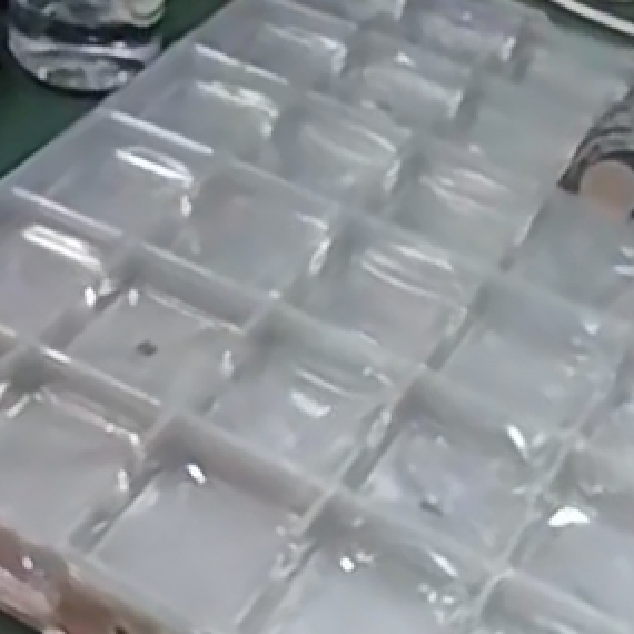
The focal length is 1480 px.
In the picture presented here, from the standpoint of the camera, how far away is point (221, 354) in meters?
0.527

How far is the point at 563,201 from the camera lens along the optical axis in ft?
2.084

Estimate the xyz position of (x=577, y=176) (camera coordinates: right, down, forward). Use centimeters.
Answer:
(10.8, -5.8, 63.9)

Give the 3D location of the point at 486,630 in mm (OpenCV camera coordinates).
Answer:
(52, 97, 461)

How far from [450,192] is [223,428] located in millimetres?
218

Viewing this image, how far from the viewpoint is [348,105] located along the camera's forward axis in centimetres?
69.7

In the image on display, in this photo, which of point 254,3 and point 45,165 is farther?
point 254,3

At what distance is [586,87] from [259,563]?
39.6 centimetres

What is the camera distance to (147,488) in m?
0.487

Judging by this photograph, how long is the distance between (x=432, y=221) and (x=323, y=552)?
230 millimetres

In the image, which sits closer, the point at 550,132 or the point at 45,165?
the point at 45,165

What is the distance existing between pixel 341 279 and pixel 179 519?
0.148 metres

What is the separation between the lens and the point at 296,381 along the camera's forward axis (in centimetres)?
54.7

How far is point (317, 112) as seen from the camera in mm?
679

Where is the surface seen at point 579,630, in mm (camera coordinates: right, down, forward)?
(82, 99, 474)

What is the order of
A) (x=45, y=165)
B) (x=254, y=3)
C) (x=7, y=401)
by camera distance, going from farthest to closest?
(x=254, y=3) → (x=45, y=165) → (x=7, y=401)

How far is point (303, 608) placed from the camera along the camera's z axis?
0.452 m

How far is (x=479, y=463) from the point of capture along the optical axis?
530 mm

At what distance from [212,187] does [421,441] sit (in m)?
0.149

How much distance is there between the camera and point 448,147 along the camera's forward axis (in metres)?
0.682

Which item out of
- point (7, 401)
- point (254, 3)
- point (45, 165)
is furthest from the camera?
point (254, 3)

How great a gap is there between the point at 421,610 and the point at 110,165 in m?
0.258
